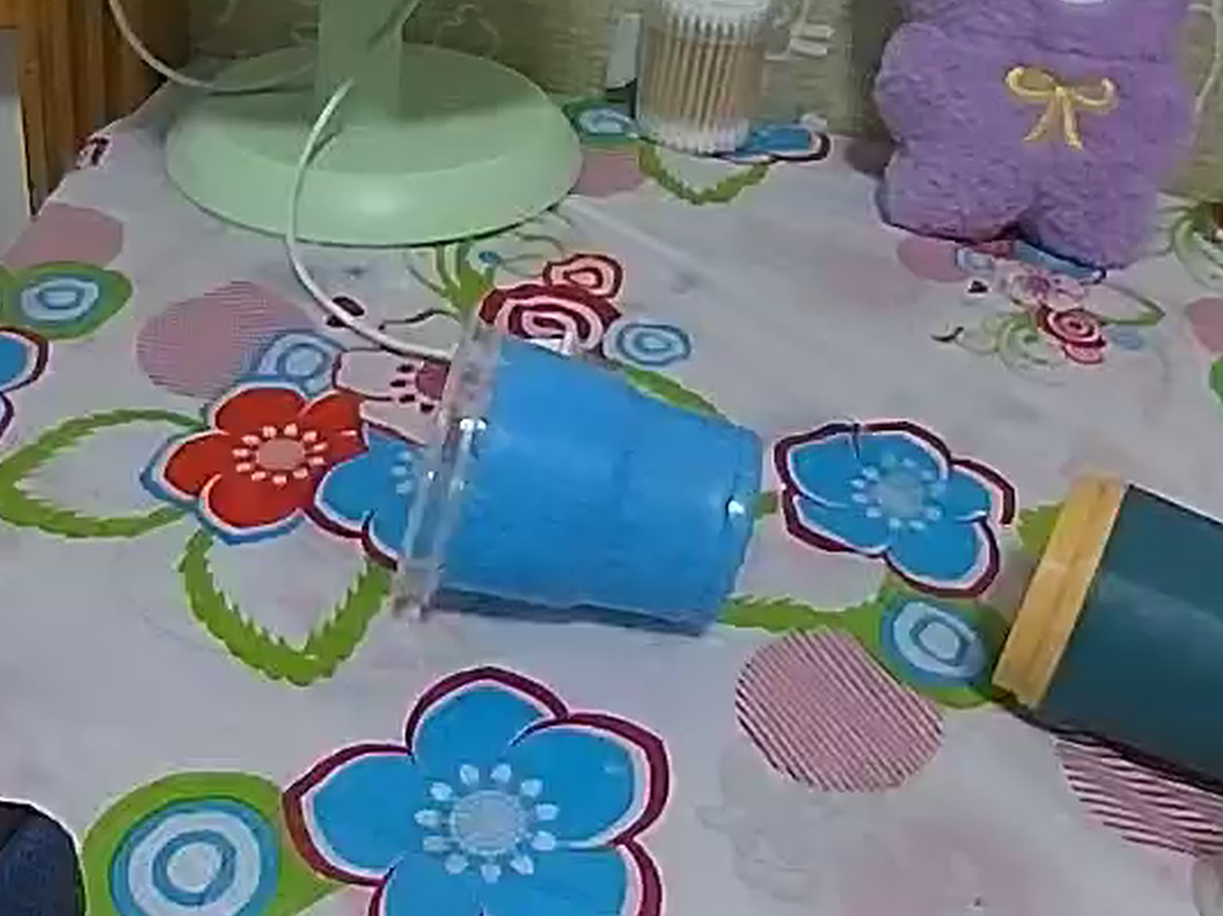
Take the cotton-swab jar as the reference point: in the frame, is the blue cup up or down from it?
Options: down | up
Answer:
down
With the gripper camera view in mind, would the blue cup be narrower than 19 centimeters?
Options: Yes | No
Answer:
Yes
If the gripper picked up the blue cup, would it bring it closer to the camera or farther from the camera to place it at the cotton-swab jar?
Options: closer | farther
Answer:
farther
